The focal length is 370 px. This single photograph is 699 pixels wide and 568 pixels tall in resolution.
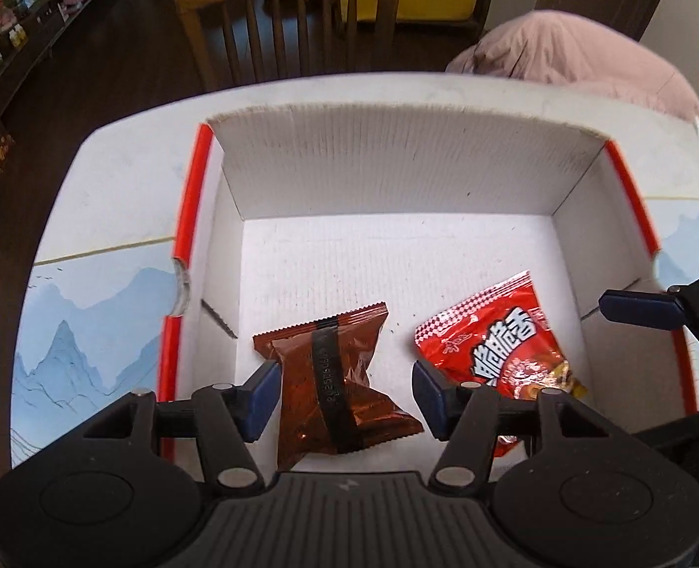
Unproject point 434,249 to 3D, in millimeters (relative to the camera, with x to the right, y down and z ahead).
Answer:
(67, -27, 288)

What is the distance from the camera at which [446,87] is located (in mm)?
374

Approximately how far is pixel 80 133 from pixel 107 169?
161.0cm

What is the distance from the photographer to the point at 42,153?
130.4 centimetres

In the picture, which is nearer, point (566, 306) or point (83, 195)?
point (566, 306)

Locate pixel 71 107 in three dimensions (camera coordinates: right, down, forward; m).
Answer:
(-1.538, -0.971, 1.445)

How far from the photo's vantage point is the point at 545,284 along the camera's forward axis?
0.279m

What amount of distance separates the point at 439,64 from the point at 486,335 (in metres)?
1.676

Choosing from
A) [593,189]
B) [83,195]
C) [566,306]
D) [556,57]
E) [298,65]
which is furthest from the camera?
[298,65]

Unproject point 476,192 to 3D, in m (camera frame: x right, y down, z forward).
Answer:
(0.100, -0.072, 0.276)

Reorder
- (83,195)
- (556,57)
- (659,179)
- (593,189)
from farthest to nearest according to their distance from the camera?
(556,57), (659,179), (83,195), (593,189)

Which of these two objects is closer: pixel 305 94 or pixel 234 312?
pixel 234 312

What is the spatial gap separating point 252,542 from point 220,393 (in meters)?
0.061

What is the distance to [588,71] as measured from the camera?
0.498 m

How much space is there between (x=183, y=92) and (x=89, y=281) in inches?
62.20

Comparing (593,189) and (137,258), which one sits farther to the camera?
(137,258)

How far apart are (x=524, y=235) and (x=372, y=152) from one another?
0.514ft

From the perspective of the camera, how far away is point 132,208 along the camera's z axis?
299mm

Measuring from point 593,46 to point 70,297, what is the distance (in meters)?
0.858

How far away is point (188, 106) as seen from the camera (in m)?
0.354

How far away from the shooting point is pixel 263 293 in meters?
0.270

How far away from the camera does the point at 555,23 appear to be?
0.470 m

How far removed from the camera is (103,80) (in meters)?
1.535
